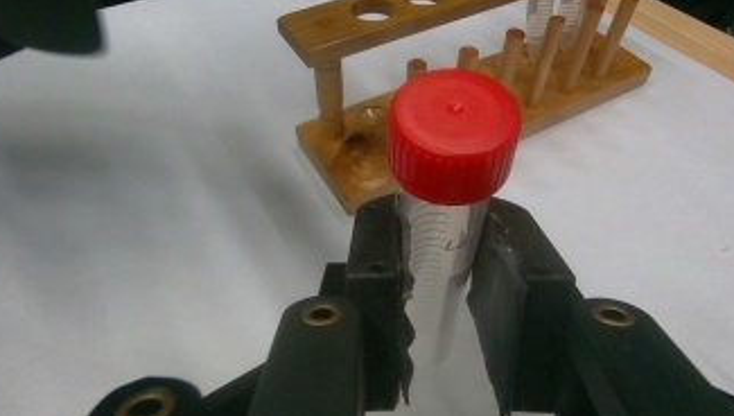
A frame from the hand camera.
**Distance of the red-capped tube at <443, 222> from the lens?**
I'd say 8.0 cm.

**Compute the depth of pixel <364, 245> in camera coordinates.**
Somewhere near 8.3 cm.

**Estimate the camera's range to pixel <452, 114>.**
That's 6.1 cm.

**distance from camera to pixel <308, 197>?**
That's 27.8 cm.

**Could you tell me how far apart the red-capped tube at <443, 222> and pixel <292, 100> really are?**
The distance is about 27.3 cm.

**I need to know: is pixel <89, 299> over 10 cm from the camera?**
Yes.

